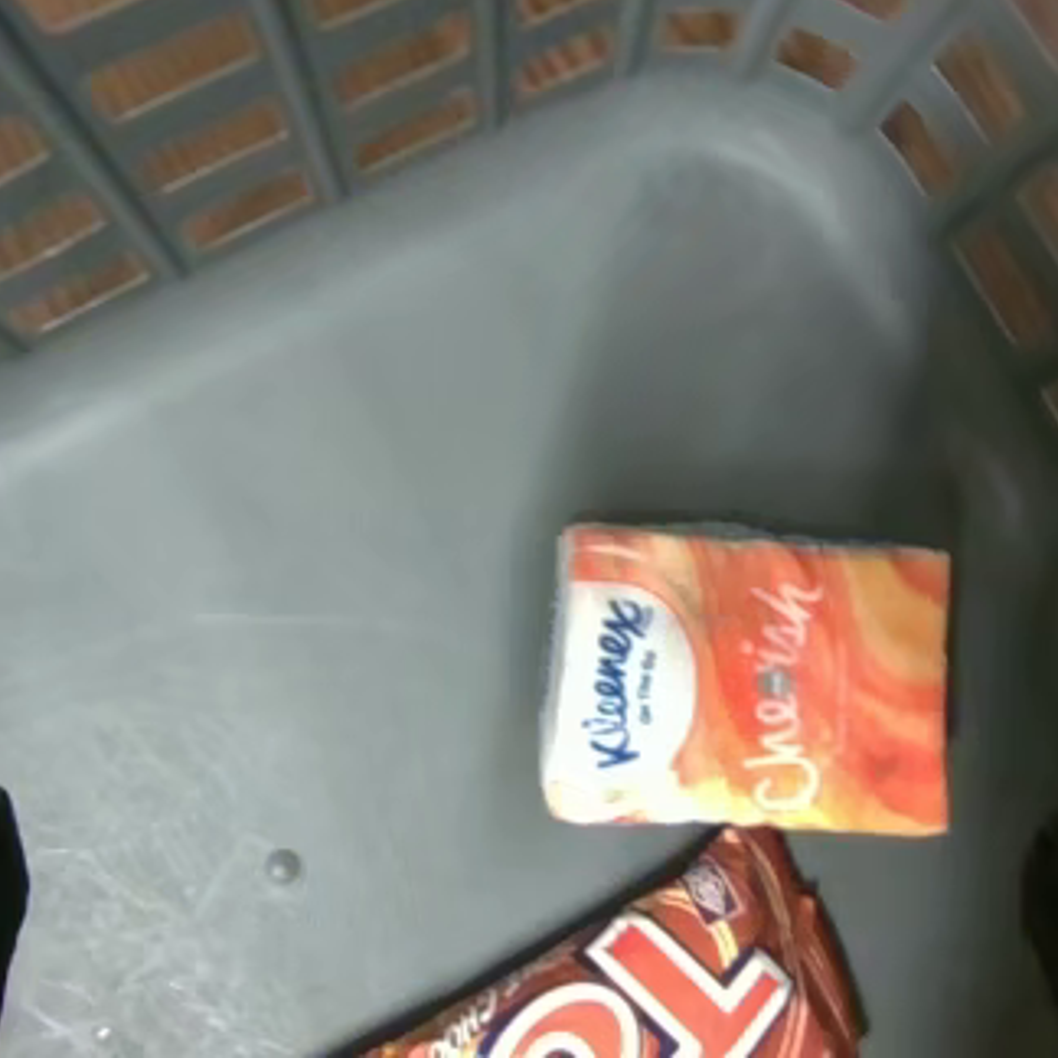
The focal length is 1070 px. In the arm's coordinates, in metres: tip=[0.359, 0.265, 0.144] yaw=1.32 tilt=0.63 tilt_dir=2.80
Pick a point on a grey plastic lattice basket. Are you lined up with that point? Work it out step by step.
Grey plastic lattice basket: at (977, 223)
Where the gripper would land, going straight down: (472, 739)
Offset right in the image ~ 0.099 m
Offset up in the image ~ 0.103 m
Image right, in the arm's axes = (cos(yaw), sin(yaw)) = (cos(1.32), sin(1.32)) = (0.248, 0.969)
Image up, in the arm's axes = (-sin(yaw), cos(yaw)) = (-0.969, 0.248)
Move = offset right * image right + offset up * image up = 0.099 * (0.248, 0.969) + 0.103 * (-0.969, 0.248) = (-0.075, 0.121) m
Goal = tip + move = (0.359, 0.265) + (-0.075, 0.121) = (0.284, 0.386) m
Distance to move = sqrt((-0.075)**2 + 0.121**2) = 0.142 m
Lined up (within 0.02 m)? 0.142 >= 0.02, so no
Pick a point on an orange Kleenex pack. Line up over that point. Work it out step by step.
Orange Kleenex pack: at (746, 693)
Where the gripper would land, going straight down: (472, 739)
Offset right in the image ~ 0.049 m
Offset up in the image ~ 0.010 m
Image right, in the arm's axes = (cos(yaw), sin(yaw)) = (cos(1.32), sin(1.32)) = (0.248, 0.969)
Image up, in the arm's axes = (-sin(yaw), cos(yaw)) = (-0.969, 0.248)
Move = offset right * image right + offset up * image up = 0.049 * (0.248, 0.969) + 0.010 * (-0.969, 0.248) = (0.002, 0.050) m
Goal = tip + move = (0.359, 0.265) + (0.002, 0.050) = (0.361, 0.315) m
Distance to move = sqrt(0.002**2 + 0.050**2) = 0.050 m
Lined up to begin with (within 0.02 m)? 0.050 >= 0.02, so no
